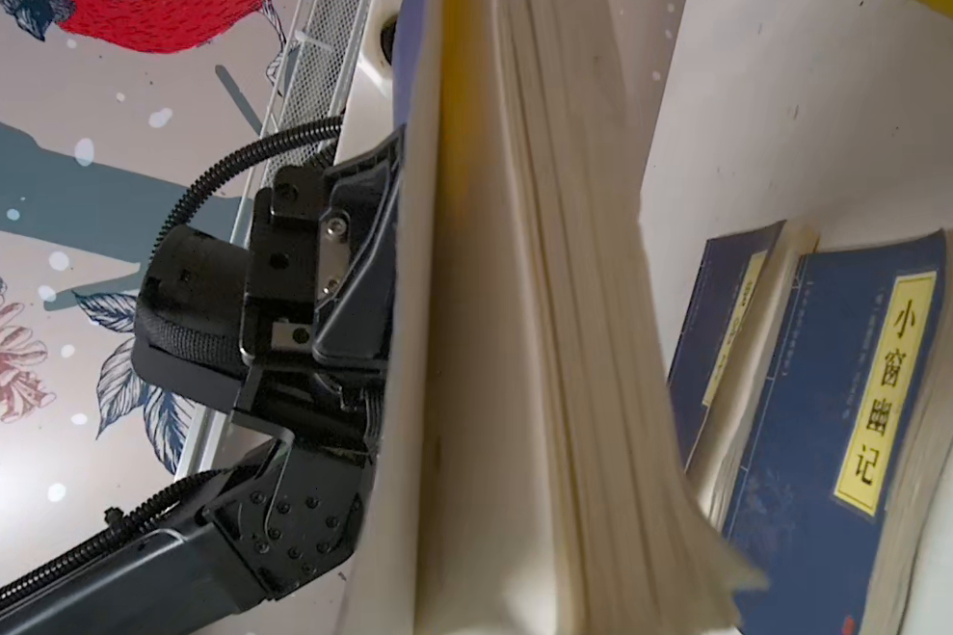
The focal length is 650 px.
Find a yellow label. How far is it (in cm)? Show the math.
Pixel: (911, 298)
Opposite edges: (854, 506), (918, 274)
Size in the image = √((918 - 854)² + (506 - 274)²) = 241 px
Physical size ≈ 9.2 cm
Depth = focal length · physical size / size in the image = 650 · 9.2 / 241 = 24.8 cm
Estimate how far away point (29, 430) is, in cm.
62.7
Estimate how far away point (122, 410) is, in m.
0.647
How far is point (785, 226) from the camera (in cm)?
36.2
